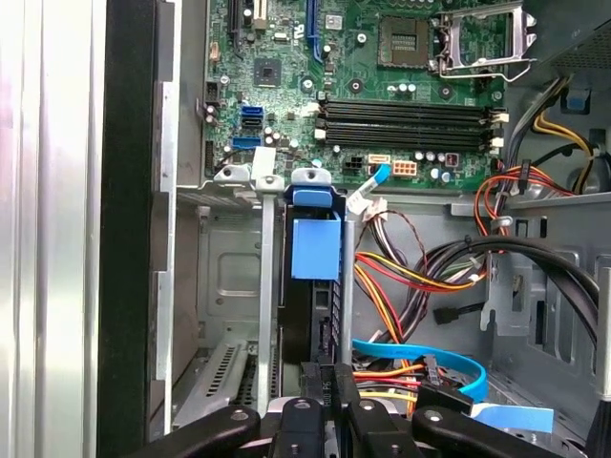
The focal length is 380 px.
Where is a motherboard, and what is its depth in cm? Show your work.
Location: (329, 83)
Endpoints: (205, 86), (502, 96)
Span in the image = √((502 − 205)² + (96 − 86)²) = 297 px
Real span ≈ 24.2 cm
Depth = focal length × real span / span in the image = 380 × 24.2 / 297 = 31.0 cm
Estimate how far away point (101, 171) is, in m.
0.144
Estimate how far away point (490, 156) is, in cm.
31.3
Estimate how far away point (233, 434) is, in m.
0.095
